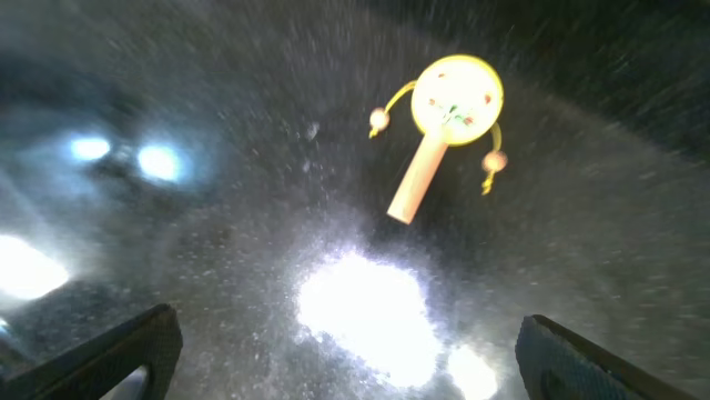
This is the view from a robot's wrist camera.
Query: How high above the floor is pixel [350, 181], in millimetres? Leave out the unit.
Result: 0
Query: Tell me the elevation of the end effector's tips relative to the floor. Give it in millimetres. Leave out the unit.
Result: 123
